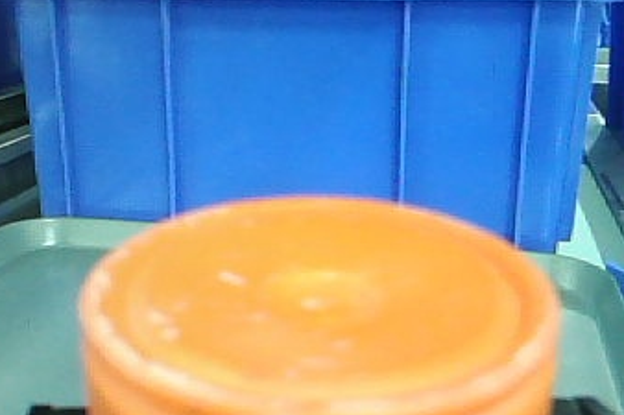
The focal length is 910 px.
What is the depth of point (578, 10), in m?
0.471
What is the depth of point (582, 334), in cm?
43.6
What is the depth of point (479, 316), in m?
0.081
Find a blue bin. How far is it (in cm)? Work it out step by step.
Position in the image: (301, 94)
Endpoints: (25, 87), (586, 110)
Size in the image = sqrt((586 - 25)**2 + (110 - 87)**2) = 561 px
Physical size ~ 32.0 cm
Depth = focal length * physical size / size in the image = 910 * 32.0 / 561 = 51.9 cm
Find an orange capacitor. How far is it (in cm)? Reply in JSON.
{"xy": [320, 391], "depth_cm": 7.0}
